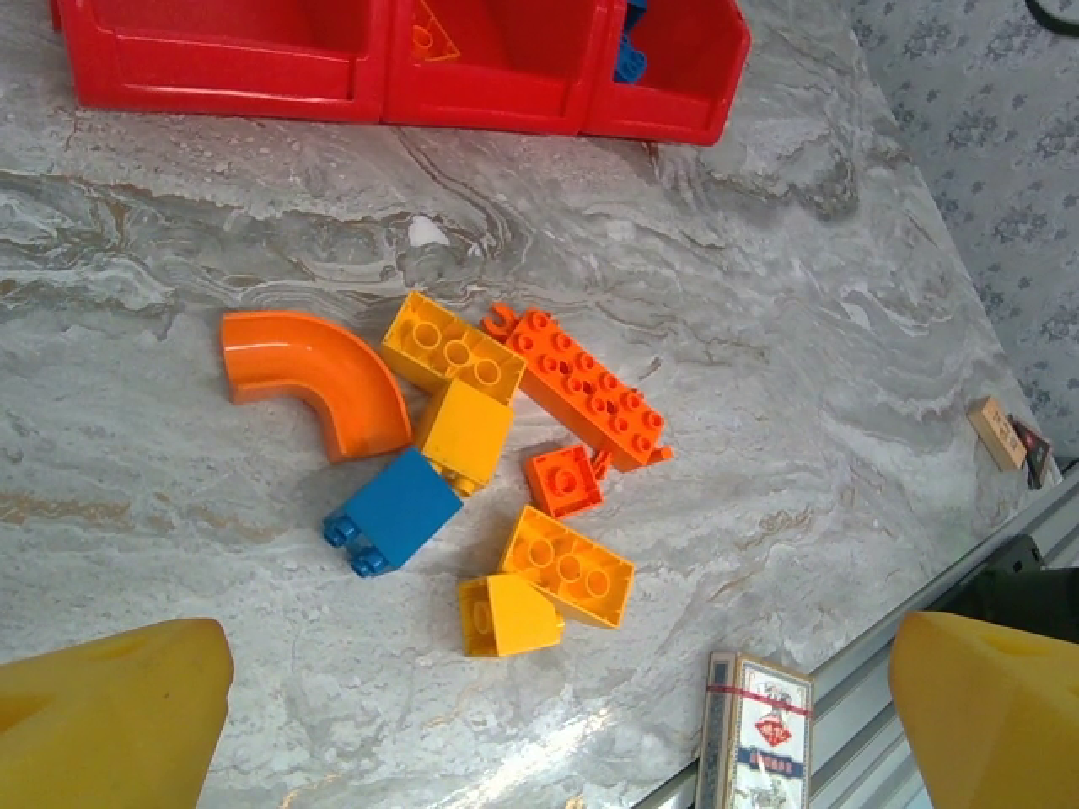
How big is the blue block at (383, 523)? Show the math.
Real size ≈ 4.5 cm
Edge pixels: (349, 554), (438, 475)
Size in the image = √((438 - 349)² + (554 - 475)²) = 119 px
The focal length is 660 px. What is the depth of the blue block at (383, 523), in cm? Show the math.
Depth = focal length × real size / size in the image = 660 × 4.5 / 119 = 25.0 cm
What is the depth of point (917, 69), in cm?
71.5
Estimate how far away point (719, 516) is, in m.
0.380
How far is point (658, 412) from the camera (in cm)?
38.2
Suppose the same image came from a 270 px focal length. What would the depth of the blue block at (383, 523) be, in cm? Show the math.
Depth = focal length × real size / size in the image = 270 × 4.5 / 119 = 10.2 cm
